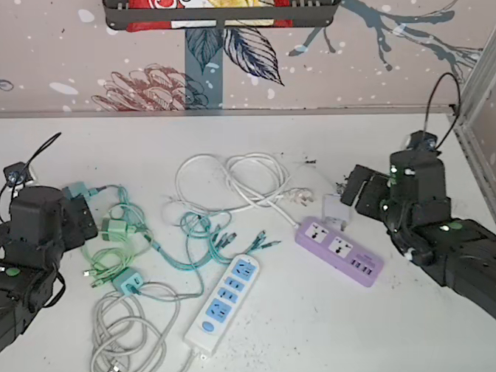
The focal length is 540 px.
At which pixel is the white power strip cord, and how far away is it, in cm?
(246, 180), 111.1 cm
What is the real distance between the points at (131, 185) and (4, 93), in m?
0.40
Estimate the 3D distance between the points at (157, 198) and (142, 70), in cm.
33.3
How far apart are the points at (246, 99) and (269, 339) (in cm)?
59.0
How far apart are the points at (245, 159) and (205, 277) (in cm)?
29.6
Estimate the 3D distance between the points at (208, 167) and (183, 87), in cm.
22.2
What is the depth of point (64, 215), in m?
0.70
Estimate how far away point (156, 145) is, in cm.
129.4
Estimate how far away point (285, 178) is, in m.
1.11
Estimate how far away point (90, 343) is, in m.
0.90
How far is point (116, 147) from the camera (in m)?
1.30
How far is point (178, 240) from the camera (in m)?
1.02
